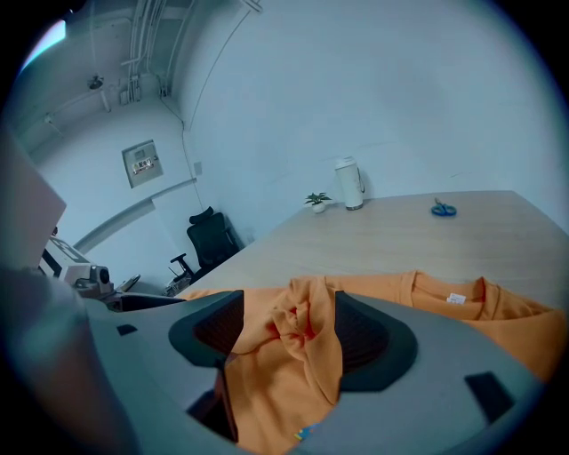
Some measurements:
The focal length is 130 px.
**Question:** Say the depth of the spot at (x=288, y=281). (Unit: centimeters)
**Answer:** Approximately 26.5 cm.

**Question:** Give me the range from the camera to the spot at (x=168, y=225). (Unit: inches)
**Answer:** Approximately 55.9 in.

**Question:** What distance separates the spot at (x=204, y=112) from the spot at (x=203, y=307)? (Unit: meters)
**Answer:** Approximately 1.686 m.

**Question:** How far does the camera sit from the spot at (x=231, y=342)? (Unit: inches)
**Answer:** Approximately 2.6 in.

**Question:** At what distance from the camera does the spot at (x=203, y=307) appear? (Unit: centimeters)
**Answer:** Approximately 5.8 cm.

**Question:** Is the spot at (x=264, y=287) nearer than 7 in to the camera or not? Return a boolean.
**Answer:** False

